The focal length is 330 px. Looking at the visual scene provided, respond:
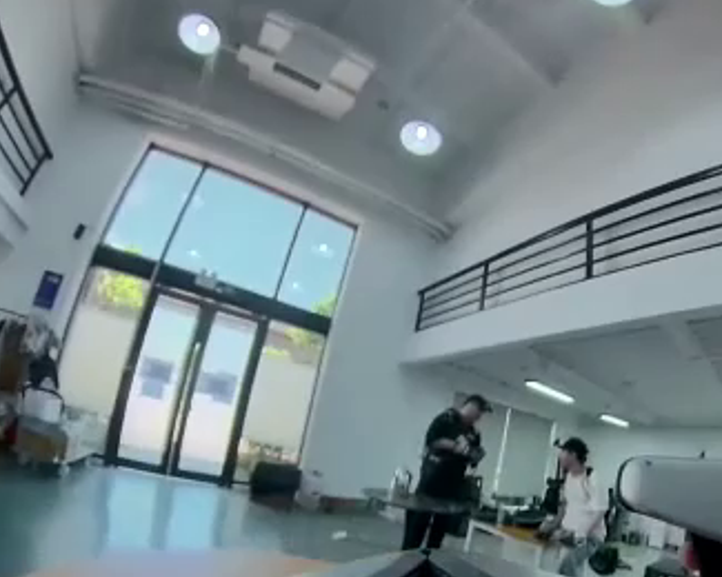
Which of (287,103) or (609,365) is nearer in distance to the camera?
(609,365)

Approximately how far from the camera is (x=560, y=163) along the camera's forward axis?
3.404m

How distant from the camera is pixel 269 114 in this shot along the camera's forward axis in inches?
186.69

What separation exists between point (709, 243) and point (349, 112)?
463.0cm

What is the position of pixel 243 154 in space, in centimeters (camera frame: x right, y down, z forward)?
(-162.0, -188.8, 473.6)

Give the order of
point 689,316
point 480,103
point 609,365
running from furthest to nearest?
point 480,103 > point 609,365 > point 689,316

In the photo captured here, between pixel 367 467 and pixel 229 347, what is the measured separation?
95.23 inches

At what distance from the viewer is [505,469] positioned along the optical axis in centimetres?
493.1

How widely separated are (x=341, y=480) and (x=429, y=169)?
4.924m

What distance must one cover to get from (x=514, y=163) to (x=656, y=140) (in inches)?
73.73

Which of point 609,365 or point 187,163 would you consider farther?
point 187,163

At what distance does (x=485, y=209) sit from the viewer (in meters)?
4.418

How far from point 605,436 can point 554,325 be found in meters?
4.374

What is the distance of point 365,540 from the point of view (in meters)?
2.678

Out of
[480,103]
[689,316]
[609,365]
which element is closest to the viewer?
[689,316]

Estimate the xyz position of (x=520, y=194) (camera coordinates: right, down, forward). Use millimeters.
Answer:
(1863, -1225, 3862)

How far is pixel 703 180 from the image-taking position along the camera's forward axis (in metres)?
1.902

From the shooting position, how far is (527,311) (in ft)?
9.540

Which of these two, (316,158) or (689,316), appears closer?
(689,316)

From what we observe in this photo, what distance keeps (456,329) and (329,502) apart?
2.766m

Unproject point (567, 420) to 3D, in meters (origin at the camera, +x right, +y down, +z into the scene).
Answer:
(4.152, 2.485, 5.511)

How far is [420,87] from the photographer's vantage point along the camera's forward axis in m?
4.338

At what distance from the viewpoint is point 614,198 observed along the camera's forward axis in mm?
2639
